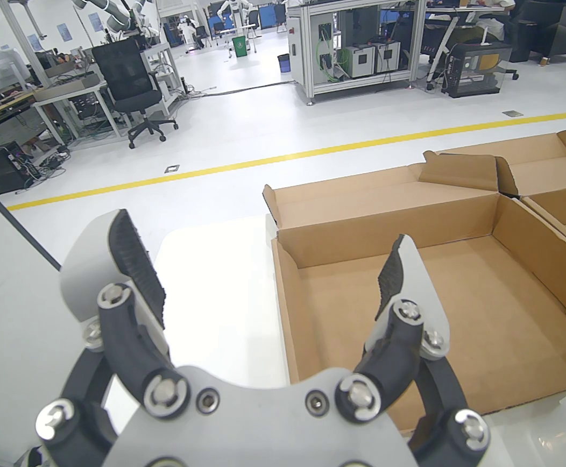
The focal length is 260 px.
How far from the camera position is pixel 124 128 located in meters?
3.079

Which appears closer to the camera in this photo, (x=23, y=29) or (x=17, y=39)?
(x=17, y=39)

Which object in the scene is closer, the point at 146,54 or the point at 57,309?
the point at 57,309

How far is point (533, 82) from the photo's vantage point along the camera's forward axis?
2.612 m

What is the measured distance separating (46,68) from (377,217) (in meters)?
4.858

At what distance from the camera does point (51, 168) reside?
8.672ft

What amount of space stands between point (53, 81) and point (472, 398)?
4.560m

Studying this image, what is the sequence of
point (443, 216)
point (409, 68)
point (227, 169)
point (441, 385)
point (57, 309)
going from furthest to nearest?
1. point (409, 68)
2. point (227, 169)
3. point (57, 309)
4. point (443, 216)
5. point (441, 385)

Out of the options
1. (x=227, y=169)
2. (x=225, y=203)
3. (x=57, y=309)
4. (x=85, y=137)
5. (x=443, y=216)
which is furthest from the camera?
(x=85, y=137)

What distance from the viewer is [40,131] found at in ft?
9.718

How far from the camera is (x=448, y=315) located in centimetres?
30.6

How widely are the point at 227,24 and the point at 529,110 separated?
6.256 m

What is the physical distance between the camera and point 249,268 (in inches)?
15.68

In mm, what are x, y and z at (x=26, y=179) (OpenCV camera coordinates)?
(-2759, -574, 2404)

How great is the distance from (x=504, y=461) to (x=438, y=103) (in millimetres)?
3004

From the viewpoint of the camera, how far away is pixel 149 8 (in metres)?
3.513

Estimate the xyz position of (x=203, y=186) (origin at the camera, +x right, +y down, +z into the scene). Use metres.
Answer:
(-0.607, -0.354, 1.903)

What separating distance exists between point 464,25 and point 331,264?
3.512m

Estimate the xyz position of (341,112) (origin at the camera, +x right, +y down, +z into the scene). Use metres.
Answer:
(0.592, -1.221, 2.584)

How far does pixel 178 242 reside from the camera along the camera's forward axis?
18.01 inches

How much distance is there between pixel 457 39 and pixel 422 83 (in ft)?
1.669

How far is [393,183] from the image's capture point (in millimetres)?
565

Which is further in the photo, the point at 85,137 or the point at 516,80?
the point at 85,137
